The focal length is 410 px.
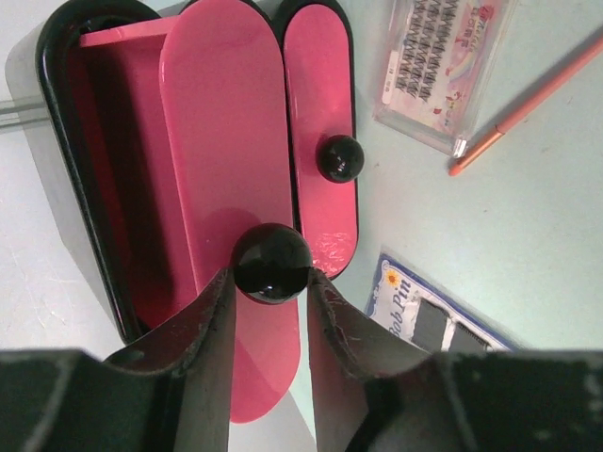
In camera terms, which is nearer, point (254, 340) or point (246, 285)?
point (246, 285)

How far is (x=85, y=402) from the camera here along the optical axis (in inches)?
1.33

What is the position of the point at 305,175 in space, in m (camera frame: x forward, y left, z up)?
(0.264, -0.002, 0.033)

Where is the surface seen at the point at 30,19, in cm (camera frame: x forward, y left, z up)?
(45.5, 31.9, 24.4)

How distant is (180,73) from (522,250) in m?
0.194

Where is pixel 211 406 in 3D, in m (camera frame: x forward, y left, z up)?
(0.076, 0.017, -0.035)

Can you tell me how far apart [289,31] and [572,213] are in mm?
176

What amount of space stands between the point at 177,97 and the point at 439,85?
15.9 cm

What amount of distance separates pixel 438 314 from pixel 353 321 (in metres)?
0.206

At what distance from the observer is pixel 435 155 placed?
0.244 metres

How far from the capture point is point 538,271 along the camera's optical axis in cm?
21.9

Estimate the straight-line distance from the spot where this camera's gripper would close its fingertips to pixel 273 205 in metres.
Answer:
0.027

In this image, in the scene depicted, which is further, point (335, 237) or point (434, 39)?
point (335, 237)

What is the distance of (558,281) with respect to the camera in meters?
0.213

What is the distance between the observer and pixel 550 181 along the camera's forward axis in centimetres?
20.0

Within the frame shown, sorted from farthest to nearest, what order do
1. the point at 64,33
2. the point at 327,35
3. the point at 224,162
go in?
the point at 327,35
the point at 64,33
the point at 224,162

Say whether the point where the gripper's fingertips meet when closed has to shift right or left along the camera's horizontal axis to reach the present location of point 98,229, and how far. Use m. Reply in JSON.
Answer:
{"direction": "left", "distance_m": 0.089}

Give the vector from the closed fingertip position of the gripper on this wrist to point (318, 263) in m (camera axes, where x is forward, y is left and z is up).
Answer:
(0.139, -0.022, -0.008)

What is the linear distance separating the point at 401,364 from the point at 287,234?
0.107 m

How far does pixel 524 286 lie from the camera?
22.8 centimetres

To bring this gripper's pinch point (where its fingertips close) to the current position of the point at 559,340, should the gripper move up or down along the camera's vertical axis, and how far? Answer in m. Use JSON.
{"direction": "down", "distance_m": 0.043}

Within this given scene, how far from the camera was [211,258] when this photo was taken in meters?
0.147

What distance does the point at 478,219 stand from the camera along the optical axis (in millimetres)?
237

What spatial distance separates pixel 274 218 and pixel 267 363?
0.210 feet

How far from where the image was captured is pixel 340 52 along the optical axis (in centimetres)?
25.6

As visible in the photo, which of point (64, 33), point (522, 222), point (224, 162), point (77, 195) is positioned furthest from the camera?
point (522, 222)

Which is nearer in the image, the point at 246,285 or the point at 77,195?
the point at 246,285
